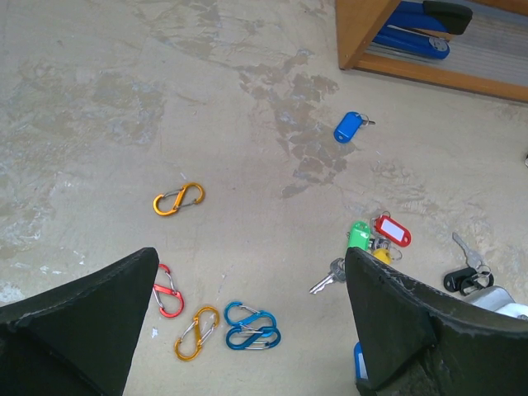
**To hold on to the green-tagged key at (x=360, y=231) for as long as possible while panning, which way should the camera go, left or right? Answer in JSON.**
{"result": "right"}

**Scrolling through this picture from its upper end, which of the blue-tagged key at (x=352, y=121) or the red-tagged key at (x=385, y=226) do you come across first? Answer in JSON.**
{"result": "the blue-tagged key"}

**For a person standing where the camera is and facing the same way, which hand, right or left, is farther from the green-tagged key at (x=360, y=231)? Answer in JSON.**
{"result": "left"}

